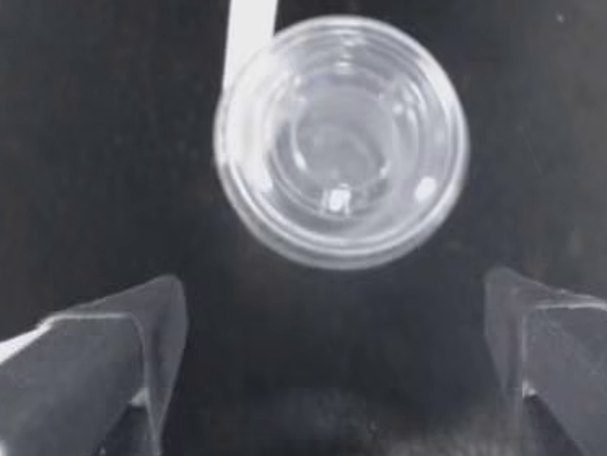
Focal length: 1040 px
Please work out how wide the cup at pixel (342, 142) is. No need to be exact.
Answer: 5 centimetres
At what distance from the camera does the cup at pixel (342, 142) appear? No need to be exact.
Answer: 21 centimetres
